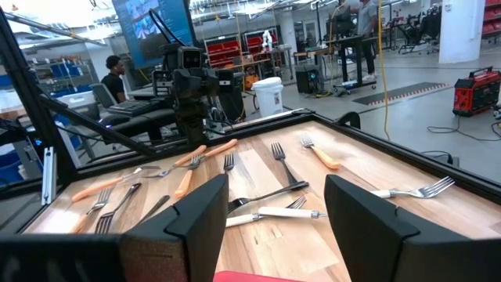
gripper-frame in-plane gripper move to the fork near (427, 192) = Right by 0.244 meters and down by 0.144 meters
jaw tips to the fork near (427, 192) forward along the approach axis = 0.226 meters
the white handle near (267, 211) along-axis offset from fingertips = 0.235 meters
